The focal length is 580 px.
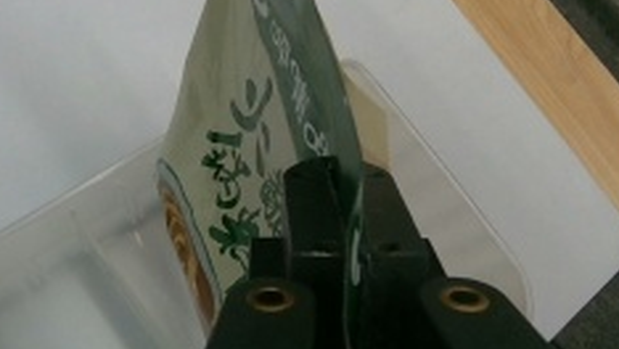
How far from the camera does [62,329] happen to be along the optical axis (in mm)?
248

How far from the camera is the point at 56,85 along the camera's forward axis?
27.9 cm

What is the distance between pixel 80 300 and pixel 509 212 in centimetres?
23.2

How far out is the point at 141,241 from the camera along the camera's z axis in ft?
0.881

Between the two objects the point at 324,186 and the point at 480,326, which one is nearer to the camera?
the point at 480,326

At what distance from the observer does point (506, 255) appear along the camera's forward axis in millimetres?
219

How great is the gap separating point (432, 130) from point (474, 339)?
0.278 meters

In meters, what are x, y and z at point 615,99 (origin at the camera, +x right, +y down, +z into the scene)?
(0.210, -0.052, 0.404)

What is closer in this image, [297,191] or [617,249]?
[297,191]

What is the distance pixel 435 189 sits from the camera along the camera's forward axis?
230 mm

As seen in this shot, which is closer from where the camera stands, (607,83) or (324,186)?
(324,186)

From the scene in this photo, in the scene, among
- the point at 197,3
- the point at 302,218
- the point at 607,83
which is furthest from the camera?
the point at 607,83

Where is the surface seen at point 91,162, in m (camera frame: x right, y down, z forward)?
(-0.106, -0.006, 0.272)

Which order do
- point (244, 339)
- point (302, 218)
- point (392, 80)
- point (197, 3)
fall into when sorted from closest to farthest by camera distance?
1. point (244, 339)
2. point (302, 218)
3. point (197, 3)
4. point (392, 80)

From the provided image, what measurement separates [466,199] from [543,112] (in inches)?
7.58

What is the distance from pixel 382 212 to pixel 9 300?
216mm

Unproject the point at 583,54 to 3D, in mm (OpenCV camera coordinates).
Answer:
(191, -84, 409)

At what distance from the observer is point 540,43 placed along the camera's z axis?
1.316 ft

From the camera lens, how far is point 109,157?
276mm

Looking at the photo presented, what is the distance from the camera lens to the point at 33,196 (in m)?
0.261

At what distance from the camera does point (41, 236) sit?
10.04 inches

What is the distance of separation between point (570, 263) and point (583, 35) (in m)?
1.055

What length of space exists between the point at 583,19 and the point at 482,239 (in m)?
1.200
